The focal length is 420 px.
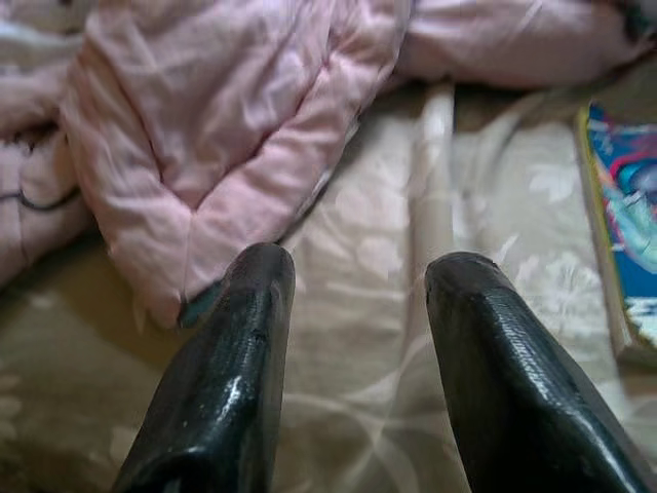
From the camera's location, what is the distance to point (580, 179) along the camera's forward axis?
0.298 m

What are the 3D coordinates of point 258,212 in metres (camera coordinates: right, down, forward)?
(-0.044, -0.021, 0.246)

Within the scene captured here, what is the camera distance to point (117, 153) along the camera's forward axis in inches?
8.63

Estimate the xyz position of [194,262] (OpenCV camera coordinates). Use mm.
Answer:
(-73, 8, 221)

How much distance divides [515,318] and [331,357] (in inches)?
6.57

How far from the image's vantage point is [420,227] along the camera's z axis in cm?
25.8

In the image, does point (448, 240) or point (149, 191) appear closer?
point (149, 191)

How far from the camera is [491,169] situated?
11.99 inches

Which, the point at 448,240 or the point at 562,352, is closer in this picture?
the point at 562,352

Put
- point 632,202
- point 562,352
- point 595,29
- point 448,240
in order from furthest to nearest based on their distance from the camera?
point 595,29
point 632,202
point 448,240
point 562,352

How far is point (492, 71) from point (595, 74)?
102 mm

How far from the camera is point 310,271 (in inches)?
9.77

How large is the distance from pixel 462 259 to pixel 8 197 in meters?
0.247

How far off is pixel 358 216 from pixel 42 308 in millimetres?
193

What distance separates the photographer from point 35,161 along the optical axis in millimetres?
234

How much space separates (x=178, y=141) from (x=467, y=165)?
0.201 m

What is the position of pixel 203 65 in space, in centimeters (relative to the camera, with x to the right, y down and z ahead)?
(-7.4, -10.6, 23.6)

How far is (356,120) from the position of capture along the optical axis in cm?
28.5

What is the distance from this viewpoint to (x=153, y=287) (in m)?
0.215

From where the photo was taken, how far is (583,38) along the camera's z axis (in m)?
0.320

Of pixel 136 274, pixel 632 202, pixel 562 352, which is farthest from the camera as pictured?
pixel 632 202

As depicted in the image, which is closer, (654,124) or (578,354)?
(578,354)

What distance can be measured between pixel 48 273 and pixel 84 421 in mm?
85
